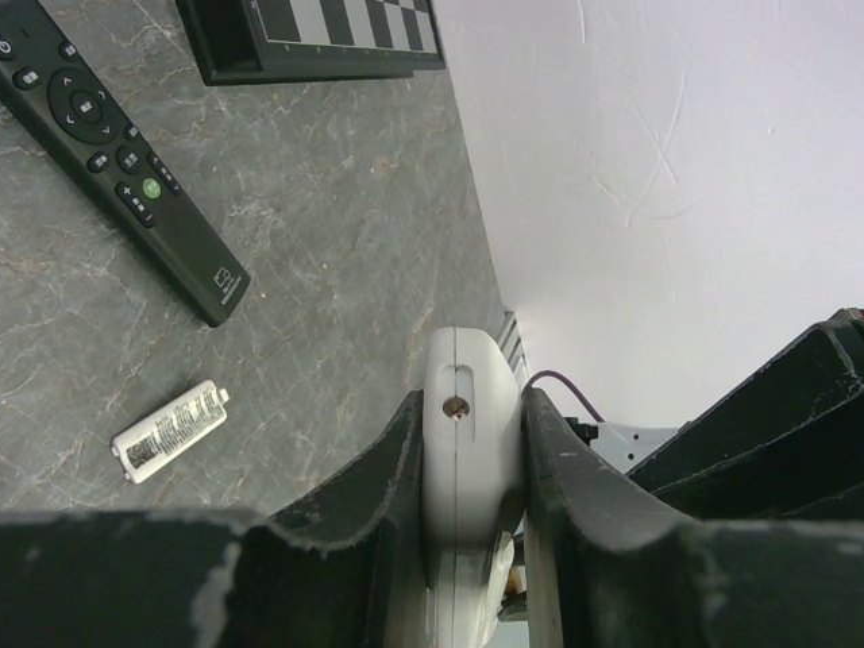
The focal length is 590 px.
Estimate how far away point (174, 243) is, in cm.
27.2
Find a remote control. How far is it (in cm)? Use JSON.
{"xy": [20, 54], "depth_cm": 21.4}
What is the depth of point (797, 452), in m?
0.155
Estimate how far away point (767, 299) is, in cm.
78.5
